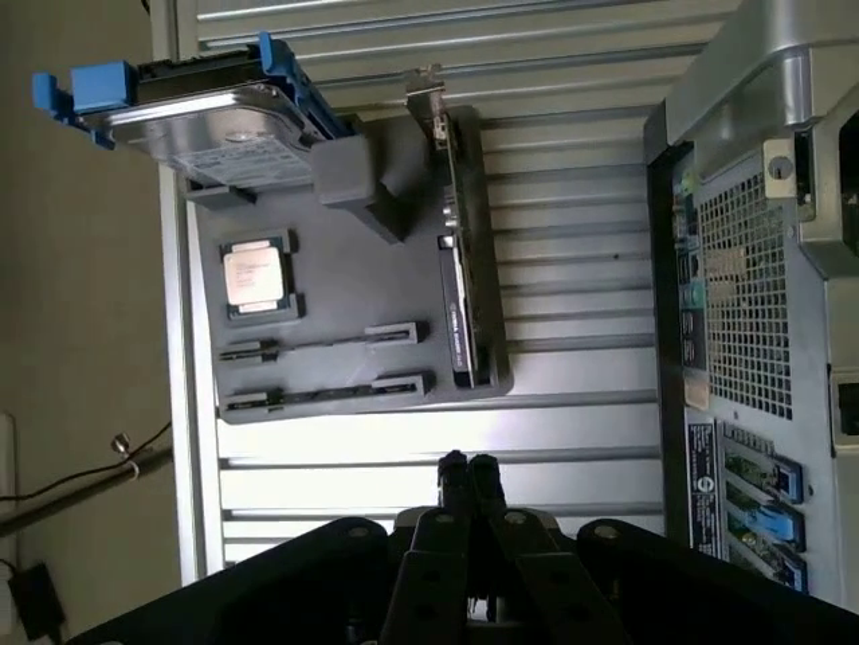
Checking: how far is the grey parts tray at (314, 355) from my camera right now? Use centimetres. ~37.9cm
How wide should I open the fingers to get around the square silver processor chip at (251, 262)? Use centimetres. ~4.2cm
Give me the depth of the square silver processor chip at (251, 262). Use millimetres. ~372mm
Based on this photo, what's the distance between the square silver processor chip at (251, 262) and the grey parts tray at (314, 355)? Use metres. ~0.079m
